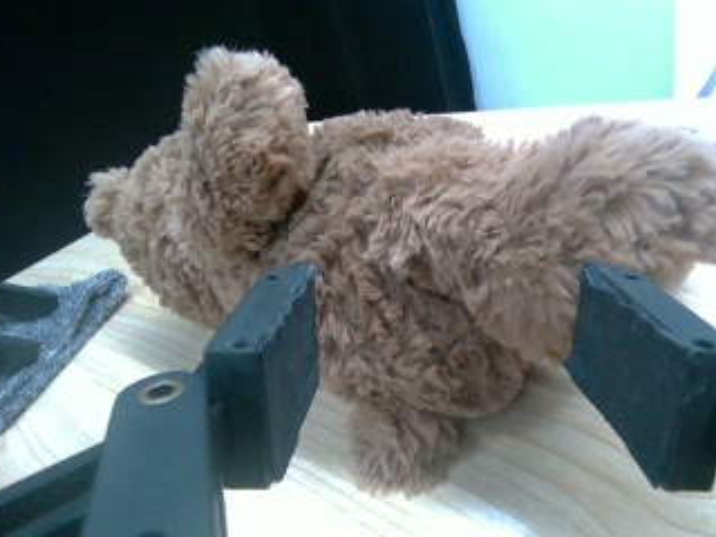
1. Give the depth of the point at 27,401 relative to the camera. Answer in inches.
12.7
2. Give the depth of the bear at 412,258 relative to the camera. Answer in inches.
6.3
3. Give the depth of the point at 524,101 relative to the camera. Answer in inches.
69.9
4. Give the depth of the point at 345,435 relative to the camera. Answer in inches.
8.6
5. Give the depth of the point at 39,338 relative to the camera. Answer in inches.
14.1
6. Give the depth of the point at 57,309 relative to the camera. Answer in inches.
15.2
